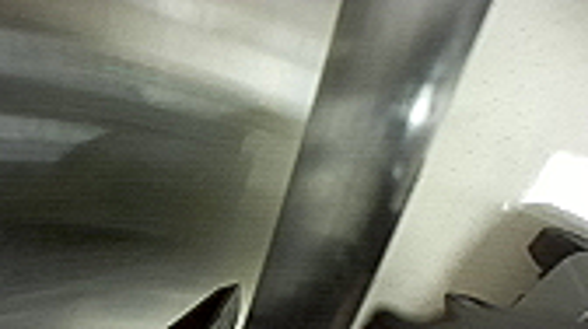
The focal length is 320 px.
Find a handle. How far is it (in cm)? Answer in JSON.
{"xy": [369, 159], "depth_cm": 9.4}
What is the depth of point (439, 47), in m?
0.085
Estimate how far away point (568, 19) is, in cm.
60.5
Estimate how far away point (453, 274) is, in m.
0.761
